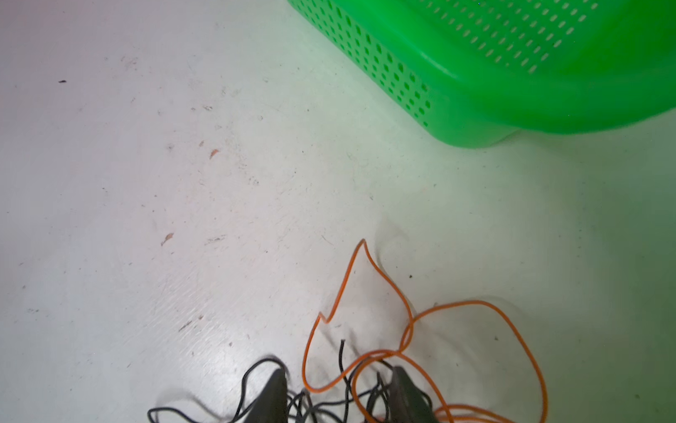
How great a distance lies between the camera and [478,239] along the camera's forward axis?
6.63 inches

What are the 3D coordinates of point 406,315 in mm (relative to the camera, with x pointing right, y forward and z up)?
(40, 163, -58)

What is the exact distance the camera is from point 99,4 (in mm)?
245

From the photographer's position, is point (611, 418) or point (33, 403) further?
point (33, 403)

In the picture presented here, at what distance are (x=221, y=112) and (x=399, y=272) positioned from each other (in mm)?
165

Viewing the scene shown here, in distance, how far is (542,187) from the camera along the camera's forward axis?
17.2 cm

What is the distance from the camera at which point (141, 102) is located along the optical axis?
0.712 feet

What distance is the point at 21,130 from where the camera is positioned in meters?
0.223

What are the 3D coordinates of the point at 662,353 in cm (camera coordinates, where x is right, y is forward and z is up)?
(16.9, 14.6, -7.0)

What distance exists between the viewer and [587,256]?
16.0 cm

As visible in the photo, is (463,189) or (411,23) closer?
(411,23)

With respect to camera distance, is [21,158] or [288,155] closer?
[288,155]

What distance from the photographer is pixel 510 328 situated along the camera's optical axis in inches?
6.12

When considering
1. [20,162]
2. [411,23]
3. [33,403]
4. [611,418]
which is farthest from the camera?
[20,162]

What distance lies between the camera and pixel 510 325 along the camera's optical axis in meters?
0.156

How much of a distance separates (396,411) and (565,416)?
0.418 ft

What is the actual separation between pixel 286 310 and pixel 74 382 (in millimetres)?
146

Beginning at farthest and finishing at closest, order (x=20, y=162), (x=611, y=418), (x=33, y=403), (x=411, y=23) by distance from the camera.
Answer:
1. (x=20, y=162)
2. (x=33, y=403)
3. (x=611, y=418)
4. (x=411, y=23)

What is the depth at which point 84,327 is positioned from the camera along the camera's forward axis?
0.181 metres

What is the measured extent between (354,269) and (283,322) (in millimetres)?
53

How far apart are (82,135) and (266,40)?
0.158 meters

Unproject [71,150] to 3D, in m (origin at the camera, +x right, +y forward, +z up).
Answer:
(-0.206, 0.214, 0.044)

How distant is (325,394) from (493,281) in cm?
11.5
